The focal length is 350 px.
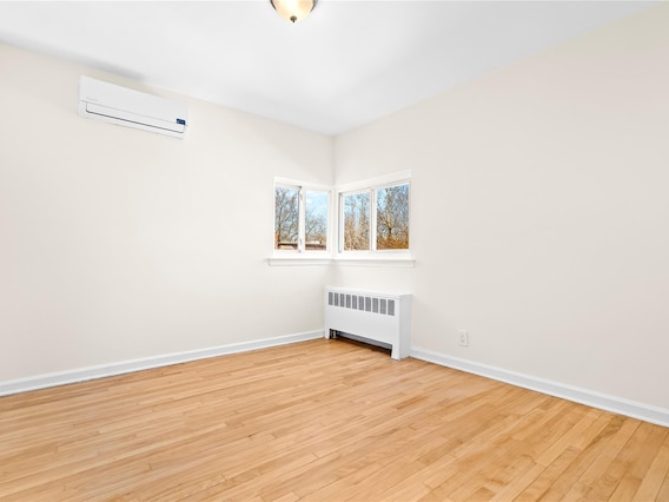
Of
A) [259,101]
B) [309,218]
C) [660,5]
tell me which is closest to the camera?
[660,5]

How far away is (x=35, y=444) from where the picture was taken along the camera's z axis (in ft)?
5.91

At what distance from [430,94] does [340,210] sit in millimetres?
1773

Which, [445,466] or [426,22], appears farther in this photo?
[426,22]

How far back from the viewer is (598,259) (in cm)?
246

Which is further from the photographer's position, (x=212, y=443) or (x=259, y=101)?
(x=259, y=101)

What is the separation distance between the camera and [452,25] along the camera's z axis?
2.43 m

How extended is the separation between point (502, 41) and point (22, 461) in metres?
3.88

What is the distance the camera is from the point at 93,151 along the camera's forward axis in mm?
2839

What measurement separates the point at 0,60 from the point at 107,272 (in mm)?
1724

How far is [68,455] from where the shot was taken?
1.71 m

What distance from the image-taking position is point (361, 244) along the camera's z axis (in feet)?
14.6

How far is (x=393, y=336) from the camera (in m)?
3.56

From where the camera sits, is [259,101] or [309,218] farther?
[309,218]

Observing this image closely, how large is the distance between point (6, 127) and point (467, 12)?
3.34 m

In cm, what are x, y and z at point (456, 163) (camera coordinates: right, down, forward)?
(113, -82, 332)

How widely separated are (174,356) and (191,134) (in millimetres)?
2148

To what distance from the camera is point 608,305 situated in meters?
2.42

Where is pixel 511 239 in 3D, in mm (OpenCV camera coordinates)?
(1441, -92, 2915)

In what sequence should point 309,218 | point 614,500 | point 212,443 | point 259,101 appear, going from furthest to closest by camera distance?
point 309,218, point 259,101, point 212,443, point 614,500

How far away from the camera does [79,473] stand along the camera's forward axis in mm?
1572

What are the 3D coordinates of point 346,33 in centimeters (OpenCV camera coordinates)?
(8, -155, 250)

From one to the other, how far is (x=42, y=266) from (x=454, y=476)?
3.10m
